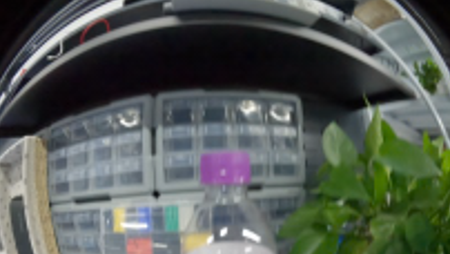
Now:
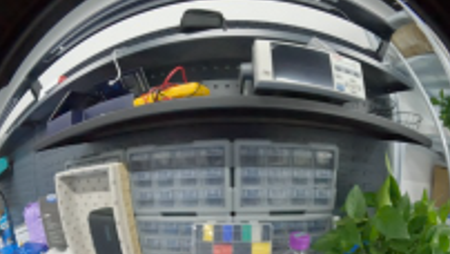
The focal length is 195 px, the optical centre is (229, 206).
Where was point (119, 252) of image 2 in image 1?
[31, 248]
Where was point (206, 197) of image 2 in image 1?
[121, 172]
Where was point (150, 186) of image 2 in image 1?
[65, 165]
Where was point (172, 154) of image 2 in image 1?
[88, 122]
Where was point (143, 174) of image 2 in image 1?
[60, 152]
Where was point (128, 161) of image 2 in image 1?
[48, 138]
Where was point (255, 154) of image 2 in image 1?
[182, 109]
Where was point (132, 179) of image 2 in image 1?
[50, 159]
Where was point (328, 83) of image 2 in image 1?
out of view
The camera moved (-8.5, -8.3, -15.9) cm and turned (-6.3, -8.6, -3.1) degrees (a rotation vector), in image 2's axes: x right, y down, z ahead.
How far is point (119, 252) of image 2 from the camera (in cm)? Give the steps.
Same point in image 1: (31, 248)
Lens distortion: too large to triangulate
Depth ≈ 43.9 cm
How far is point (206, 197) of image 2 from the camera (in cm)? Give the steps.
Same point in image 1: (121, 172)
Lens distortion: too large to triangulate
Depth ≈ 48.3 cm
